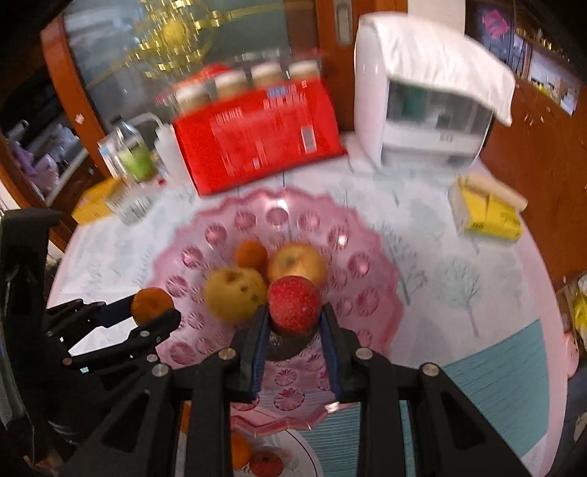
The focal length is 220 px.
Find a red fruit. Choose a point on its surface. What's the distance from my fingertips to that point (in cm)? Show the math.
Where the fingertips would meet: pixel (296, 314), depth ≈ 12.9 cm
Red fruit: pixel (294, 298), depth ≈ 10.9 cm
Ahead = object depth − fingertip depth = 10.9 − 12.9 = -2.0 cm
Right of the fingertips ≈ -0.1 cm
Down from the fingertips ≈ -1.4 cm
Total distance = √(ahead² + right² + down²) = √((-2.0)² + (-0.1)² + (-1.4)²) = 2.4 cm
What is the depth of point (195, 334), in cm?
22.7
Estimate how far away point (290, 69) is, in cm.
29.6
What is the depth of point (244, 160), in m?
0.346
